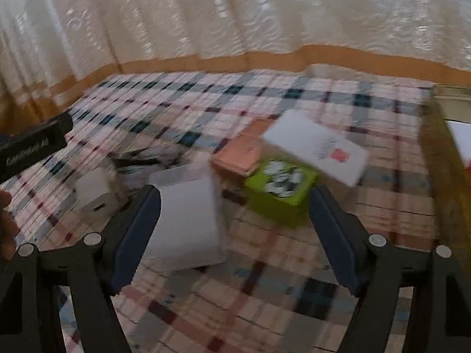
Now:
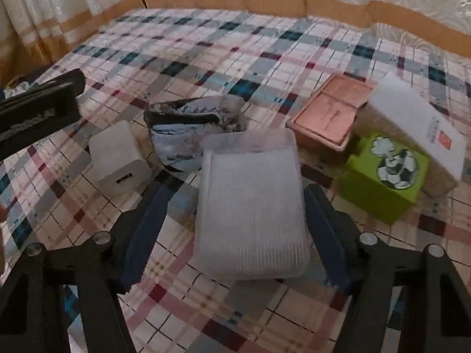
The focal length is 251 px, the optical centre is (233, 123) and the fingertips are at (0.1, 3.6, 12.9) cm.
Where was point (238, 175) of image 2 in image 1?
[170, 196]
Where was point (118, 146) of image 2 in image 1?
[95, 183]
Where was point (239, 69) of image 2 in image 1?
[187, 124]
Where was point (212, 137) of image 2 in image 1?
[156, 173]
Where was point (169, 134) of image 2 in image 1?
[127, 173]
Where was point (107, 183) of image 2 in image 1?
[88, 211]
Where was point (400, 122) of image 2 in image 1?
[288, 147]
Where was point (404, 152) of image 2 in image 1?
[293, 169]
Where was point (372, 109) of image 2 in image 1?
[265, 140]
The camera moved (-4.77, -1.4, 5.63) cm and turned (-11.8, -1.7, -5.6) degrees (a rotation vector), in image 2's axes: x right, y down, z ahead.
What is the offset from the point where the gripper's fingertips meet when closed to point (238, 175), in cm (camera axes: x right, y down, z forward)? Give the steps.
Match in image 1: (170, 196)
Lens distortion: too large to triangulate
Depth by eye ≈ 12.8 cm
Right of the camera = (x − centre x) × depth / focal length = (238 − 233) × 12.8 / 251 = 0.3 cm
Down from the camera = (y − centre y) × depth / focal length = (175 − 123) × 12.8 / 251 = 2.7 cm
From the fingertips = (right, down, depth) − fingertips = (0.3, 2.7, 12.8) − (0.1, 3.6, 12.9) = (0.2, -0.9, -0.1) cm
Between the fingers? yes
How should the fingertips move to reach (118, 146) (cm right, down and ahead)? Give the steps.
Match in image 1: (95, 183)
Lens distortion: too large to triangulate
Depth by eye ≈ 15.9 cm
Right of the camera ≈ -7.9 cm
Down from the camera ≈ 1.6 cm
From the fingertips = (right, down, depth) − fingertips = (-7.9, 1.6, 15.9) − (0.1, 3.6, 12.9) = (-8.0, -2.0, 3.0) cm
Between the fingers? no
